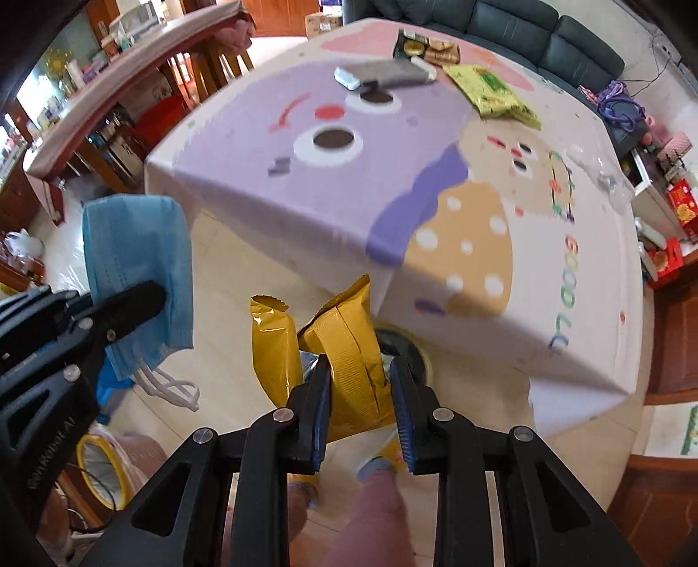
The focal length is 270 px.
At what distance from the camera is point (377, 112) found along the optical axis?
24.2 cm

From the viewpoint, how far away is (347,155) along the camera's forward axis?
22.2 centimetres

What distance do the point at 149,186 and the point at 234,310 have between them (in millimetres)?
636

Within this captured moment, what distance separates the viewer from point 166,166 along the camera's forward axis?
0.230m

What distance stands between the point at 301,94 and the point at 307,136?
9.3cm

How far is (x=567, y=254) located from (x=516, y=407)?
79.5 centimetres

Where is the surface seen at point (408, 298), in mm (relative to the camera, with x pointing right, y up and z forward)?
(46, 1, 243)

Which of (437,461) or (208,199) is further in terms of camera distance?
(208,199)

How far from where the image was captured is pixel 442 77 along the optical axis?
27.7 cm

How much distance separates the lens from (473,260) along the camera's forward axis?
196 millimetres

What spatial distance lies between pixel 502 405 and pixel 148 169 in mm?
1088

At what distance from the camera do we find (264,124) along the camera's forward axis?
0.236 metres

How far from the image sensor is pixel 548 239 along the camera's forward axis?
0.676ft

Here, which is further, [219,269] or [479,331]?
[219,269]

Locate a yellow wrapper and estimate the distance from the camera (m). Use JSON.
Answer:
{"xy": [349, 349], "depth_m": 0.120}

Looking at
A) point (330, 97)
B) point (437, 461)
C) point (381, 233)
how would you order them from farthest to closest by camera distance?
point (330, 97) > point (381, 233) > point (437, 461)

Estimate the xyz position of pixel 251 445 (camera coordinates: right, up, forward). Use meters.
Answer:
(-0.030, -0.041, 0.063)

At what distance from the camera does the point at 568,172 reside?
9.35 inches
